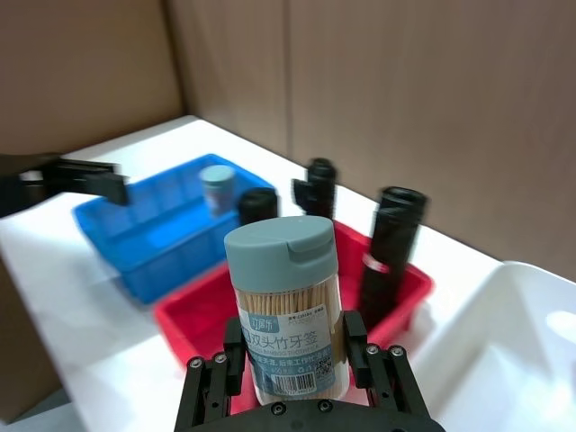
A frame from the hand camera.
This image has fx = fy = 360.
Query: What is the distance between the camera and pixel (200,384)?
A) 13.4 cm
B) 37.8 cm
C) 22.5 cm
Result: A
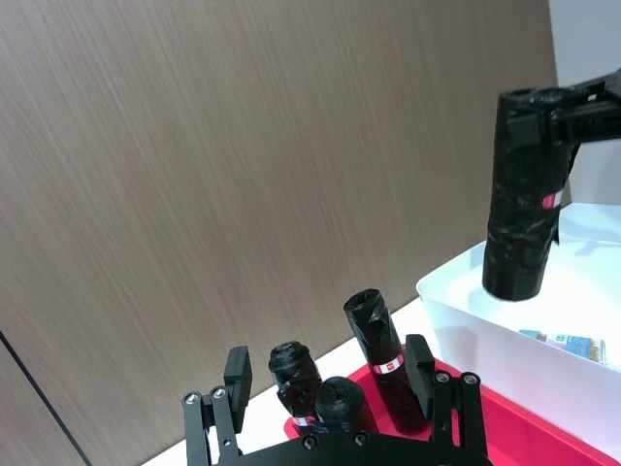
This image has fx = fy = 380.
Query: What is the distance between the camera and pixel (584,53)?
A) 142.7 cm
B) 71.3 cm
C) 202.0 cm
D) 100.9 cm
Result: B
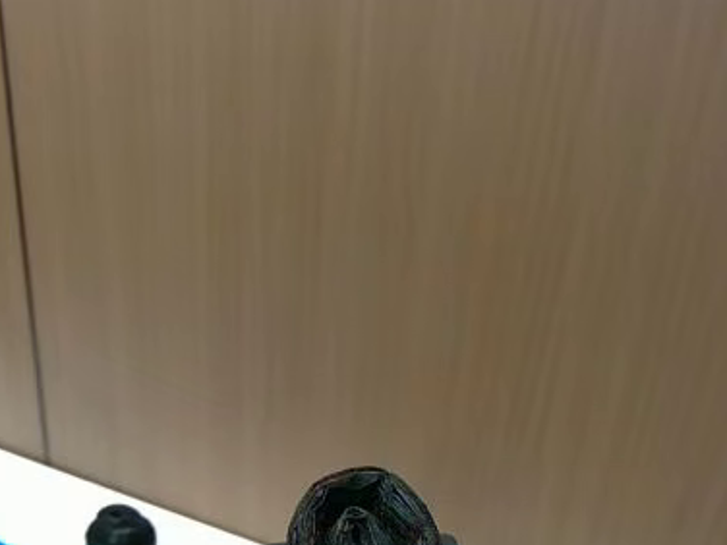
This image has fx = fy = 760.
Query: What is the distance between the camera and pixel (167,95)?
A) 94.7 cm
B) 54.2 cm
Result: B
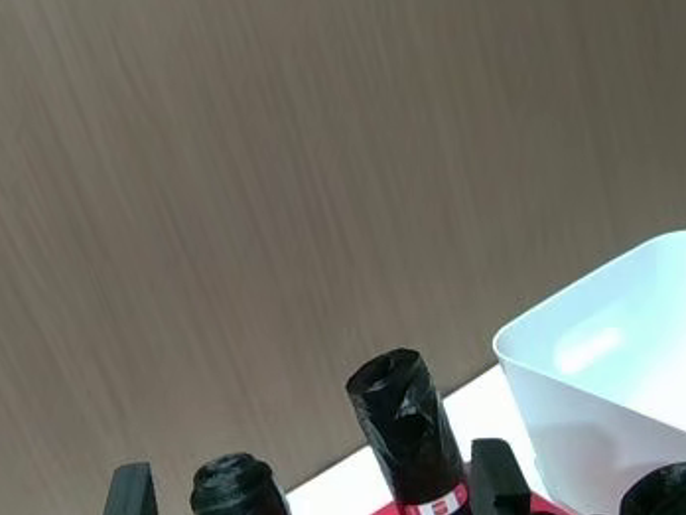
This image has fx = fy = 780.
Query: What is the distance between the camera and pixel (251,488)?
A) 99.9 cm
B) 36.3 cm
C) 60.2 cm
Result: B
